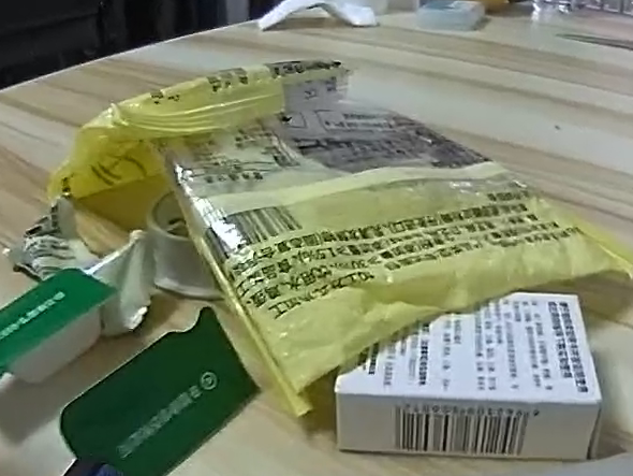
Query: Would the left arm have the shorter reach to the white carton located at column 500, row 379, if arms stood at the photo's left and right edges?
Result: no
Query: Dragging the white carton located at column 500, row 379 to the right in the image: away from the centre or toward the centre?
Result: away from the centre
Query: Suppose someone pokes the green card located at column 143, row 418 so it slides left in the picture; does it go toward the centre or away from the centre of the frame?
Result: away from the centre
